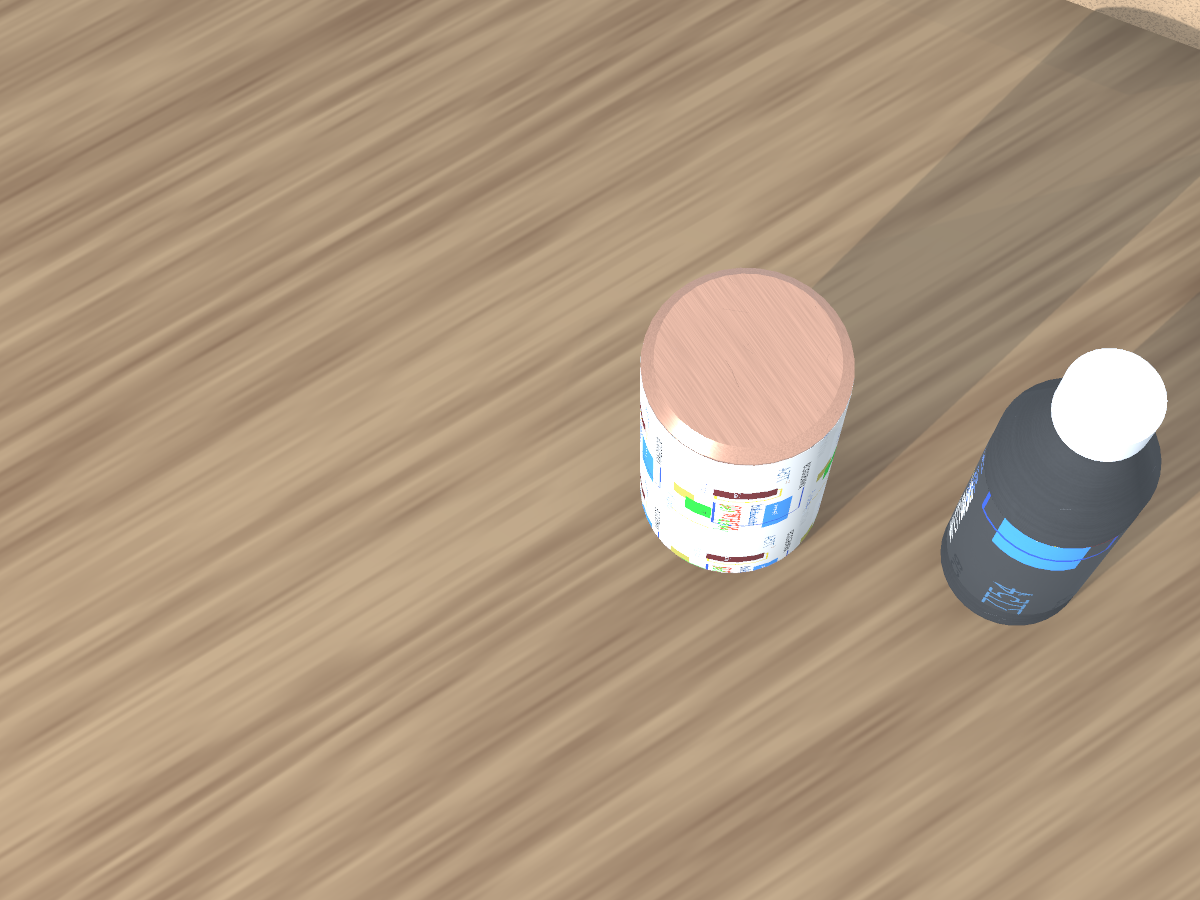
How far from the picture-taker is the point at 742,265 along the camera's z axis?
71.1cm

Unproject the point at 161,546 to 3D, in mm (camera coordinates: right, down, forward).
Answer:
(-161, 35, 676)

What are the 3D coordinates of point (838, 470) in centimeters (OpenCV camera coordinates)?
(8.8, 0.8, 68.1)

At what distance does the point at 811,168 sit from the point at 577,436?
0.475 feet

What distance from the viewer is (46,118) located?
740 millimetres

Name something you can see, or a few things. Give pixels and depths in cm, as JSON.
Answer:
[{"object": "can", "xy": [740, 416], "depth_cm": 55.8}]

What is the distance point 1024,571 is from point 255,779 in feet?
0.896

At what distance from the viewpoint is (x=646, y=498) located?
2.137 feet

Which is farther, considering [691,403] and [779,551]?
[779,551]

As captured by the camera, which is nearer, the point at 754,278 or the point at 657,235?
the point at 754,278

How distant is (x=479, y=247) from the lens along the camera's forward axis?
0.716 meters

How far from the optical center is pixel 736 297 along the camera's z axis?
572 millimetres

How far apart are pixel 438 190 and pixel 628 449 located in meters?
0.132

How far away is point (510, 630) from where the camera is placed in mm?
662

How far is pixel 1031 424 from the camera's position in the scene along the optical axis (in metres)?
0.551

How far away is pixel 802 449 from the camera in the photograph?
557 mm

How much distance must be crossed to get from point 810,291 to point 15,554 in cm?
31.0

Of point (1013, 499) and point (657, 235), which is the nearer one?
point (1013, 499)
